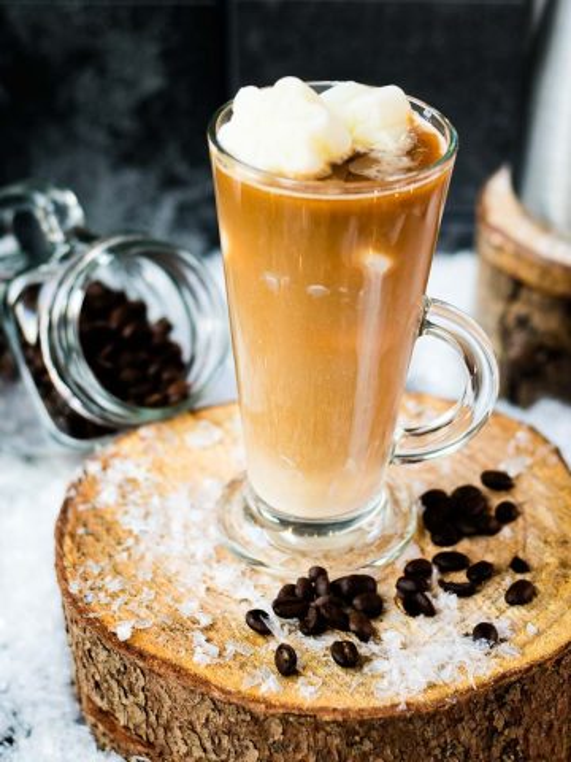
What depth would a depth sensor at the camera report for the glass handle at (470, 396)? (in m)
0.596
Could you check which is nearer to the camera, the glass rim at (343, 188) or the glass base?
glass rim
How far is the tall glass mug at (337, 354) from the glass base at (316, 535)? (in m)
0.076
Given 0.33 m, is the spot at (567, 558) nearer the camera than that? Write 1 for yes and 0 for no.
0
